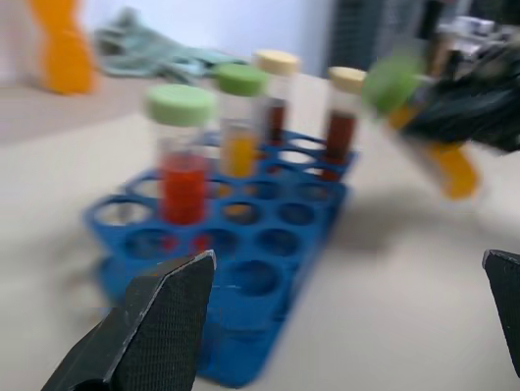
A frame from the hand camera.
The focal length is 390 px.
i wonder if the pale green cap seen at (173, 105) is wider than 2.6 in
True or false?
false
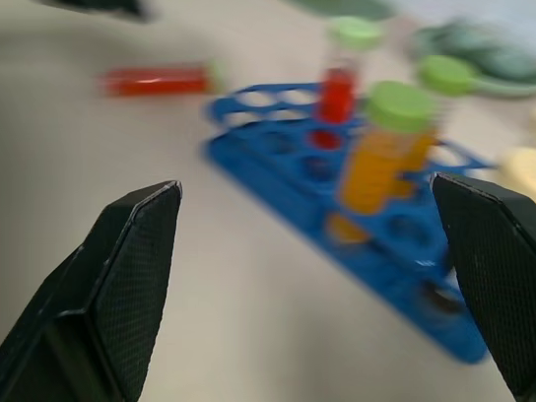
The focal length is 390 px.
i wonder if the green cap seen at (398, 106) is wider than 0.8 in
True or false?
true
